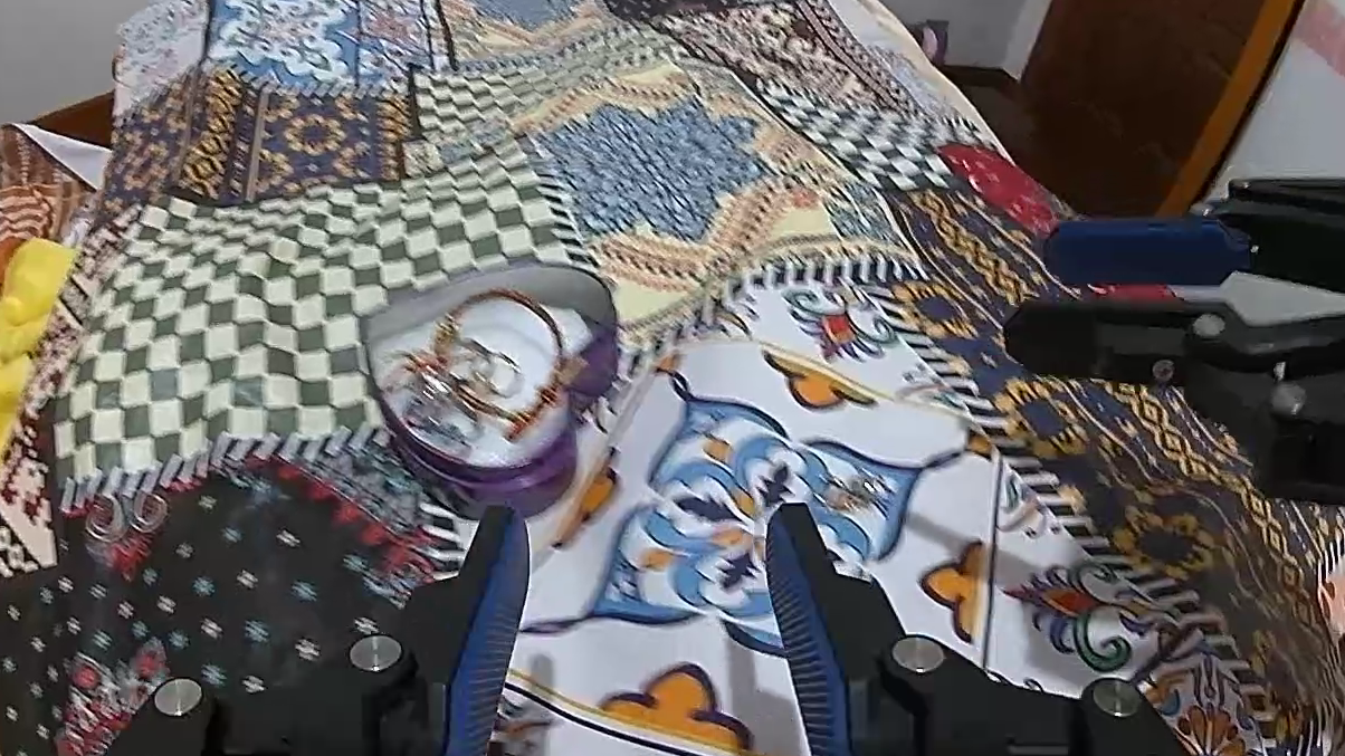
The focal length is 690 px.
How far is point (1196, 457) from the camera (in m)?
0.232
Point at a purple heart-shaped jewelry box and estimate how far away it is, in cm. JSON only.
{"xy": [498, 392], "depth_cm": 24.1}
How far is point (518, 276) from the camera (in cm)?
27.8
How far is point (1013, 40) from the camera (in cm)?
190.5
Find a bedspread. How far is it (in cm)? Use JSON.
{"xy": [761, 213], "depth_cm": 32.9}
